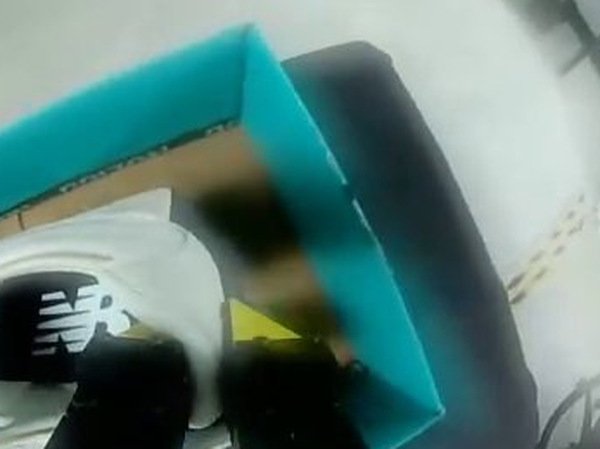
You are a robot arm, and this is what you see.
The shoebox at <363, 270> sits twenty-four centimetres from the camera.
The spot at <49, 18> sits one hundred five centimetres from the camera.
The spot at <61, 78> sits one hundred five centimetres from the camera.
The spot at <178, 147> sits thirty-three centimetres from the camera.
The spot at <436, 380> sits thirty-seven centimetres from the camera.
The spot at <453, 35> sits one hundred forty-one centimetres from the camera.
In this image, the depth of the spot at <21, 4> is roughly one hundred two centimetres.
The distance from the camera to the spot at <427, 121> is one hundred thirty-one centimetres.
